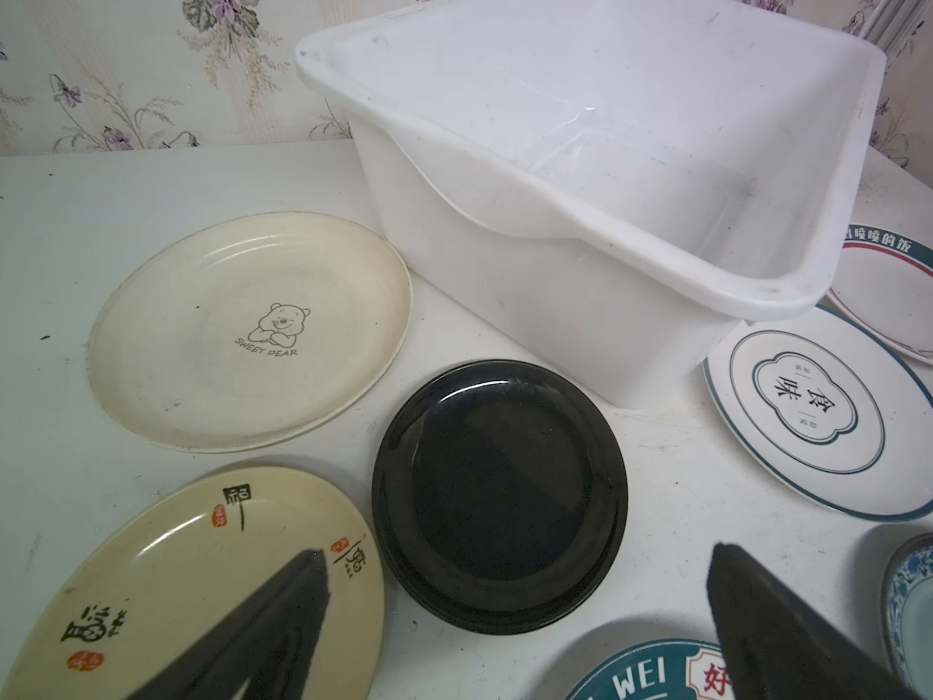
Question: Ignore everything else; how wide is the black plate at pixel (x=499, y=475)? Answer in a sentence.
Answer: In reality, the black plate at pixel (x=499, y=475) is 0.147m wide.

Question: Any idea how far the plastic bin at pixel (x=611, y=156) is from the bear-print cream plate at pixel (x=253, y=326)? Answer in a sentence.
Answer: The distance separating the plastic bin at pixel (x=611, y=156) and the bear-print cream plate at pixel (x=253, y=326) is roughly 0.418m.

Question: I need to know which of the bear-print cream plate at pixel (x=253, y=326) and the black plate at pixel (x=499, y=475) is farther from the camera. Answer in a sentence.
Answer: Of the bear-print cream plate at pixel (x=253, y=326) and the black plate at pixel (x=499, y=475), the one sitting further away is the bear-print cream plate.

